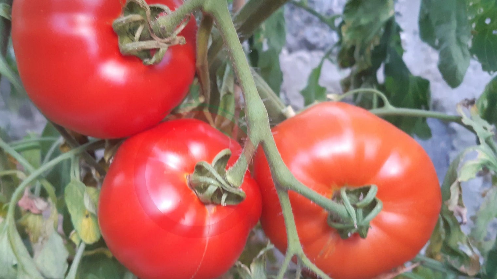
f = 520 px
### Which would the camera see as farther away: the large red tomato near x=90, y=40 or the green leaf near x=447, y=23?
the green leaf

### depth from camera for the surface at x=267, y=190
about 22.2cm

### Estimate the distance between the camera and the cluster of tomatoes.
about 21.0cm

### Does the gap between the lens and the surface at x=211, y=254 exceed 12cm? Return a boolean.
true

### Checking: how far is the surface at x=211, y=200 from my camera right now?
about 20.0cm

